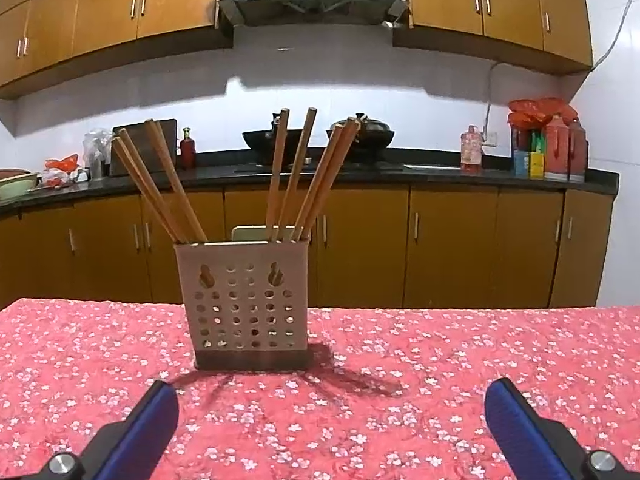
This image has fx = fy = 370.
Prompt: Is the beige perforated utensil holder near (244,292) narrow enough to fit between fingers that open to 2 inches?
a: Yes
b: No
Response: b

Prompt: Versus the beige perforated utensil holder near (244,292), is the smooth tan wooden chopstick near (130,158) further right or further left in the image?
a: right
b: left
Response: b

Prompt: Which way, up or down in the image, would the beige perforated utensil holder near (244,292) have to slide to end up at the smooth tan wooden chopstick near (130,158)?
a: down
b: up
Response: b

